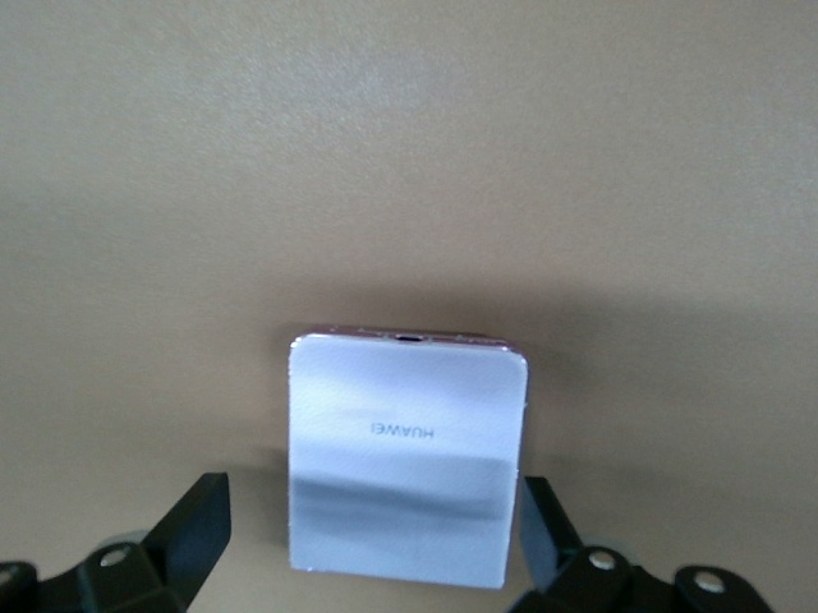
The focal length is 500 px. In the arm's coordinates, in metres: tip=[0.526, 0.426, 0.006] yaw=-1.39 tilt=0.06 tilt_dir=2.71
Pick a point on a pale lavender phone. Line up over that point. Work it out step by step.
Pale lavender phone: at (407, 460)
Where the gripper would land: (379, 488)
Offset right in the image ≈ 0.010 m
Offset up in the image ≈ 0.014 m
Image right, in the arm's axes = (cos(yaw), sin(yaw)) = (cos(-1.39), sin(-1.39)) = (0.180, -0.984)
Image up, in the arm's axes = (-sin(yaw), cos(yaw)) = (0.984, 0.180)
Move = offset right × image right + offset up × image up = 0.010 × (0.180, -0.984) + 0.014 × (0.984, 0.180) = (0.016, -0.007) m
Goal = tip + move = (0.526, 0.426) + (0.016, -0.007) = (0.542, 0.419) m
Length of the move = √(0.016² + (-0.007)²) = 0.017 m
Already lined up (within 0.02 m)? 0.017 < 0.02, so yes
